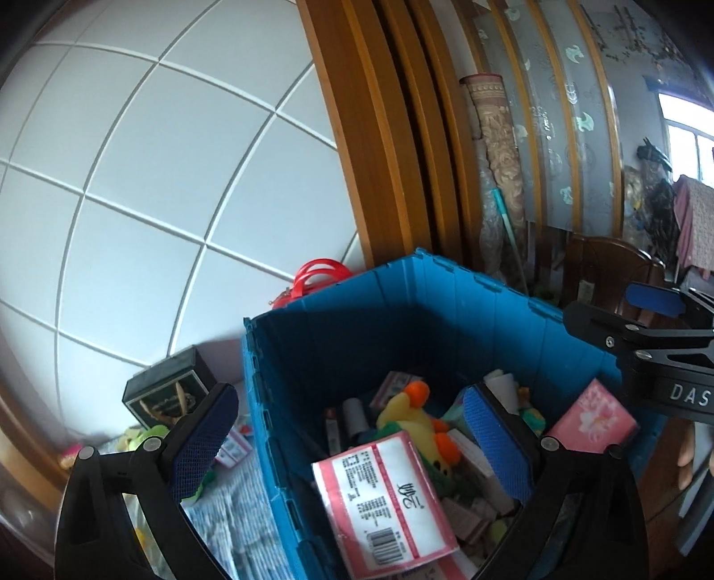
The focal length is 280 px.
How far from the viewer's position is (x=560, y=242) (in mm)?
1140

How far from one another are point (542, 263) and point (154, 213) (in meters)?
1.656

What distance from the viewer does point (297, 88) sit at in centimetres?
61.6

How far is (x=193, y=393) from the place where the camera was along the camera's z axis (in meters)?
0.643

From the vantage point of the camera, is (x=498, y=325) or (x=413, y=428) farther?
(x=498, y=325)

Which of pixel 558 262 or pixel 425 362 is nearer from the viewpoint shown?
pixel 425 362

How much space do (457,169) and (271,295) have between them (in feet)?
2.462

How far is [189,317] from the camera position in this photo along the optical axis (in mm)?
705

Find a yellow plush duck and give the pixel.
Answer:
(415, 420)

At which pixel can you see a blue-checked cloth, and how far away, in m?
(237, 513), 0.422 m

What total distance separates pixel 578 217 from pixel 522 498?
1359mm

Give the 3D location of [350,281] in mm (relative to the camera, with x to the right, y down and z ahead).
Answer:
(-2, -47, 562)

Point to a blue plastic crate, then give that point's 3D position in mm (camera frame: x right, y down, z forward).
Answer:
[402, 312], at (116, 19, 630)

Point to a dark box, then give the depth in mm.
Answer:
(168, 386), 599 mm

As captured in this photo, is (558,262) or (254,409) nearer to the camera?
(254,409)

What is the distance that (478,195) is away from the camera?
2.916 ft

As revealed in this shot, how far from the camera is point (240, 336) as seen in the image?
80.0 cm

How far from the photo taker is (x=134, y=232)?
55.0 centimetres

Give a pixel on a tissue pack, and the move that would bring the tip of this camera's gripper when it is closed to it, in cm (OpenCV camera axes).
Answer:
[386, 500], offset (2.7, 11.4, 4.0)

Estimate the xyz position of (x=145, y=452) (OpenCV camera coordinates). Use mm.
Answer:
(-64, 46, 58)

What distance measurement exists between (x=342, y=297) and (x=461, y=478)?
1.337 ft

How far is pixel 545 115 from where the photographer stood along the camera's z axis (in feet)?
2.598
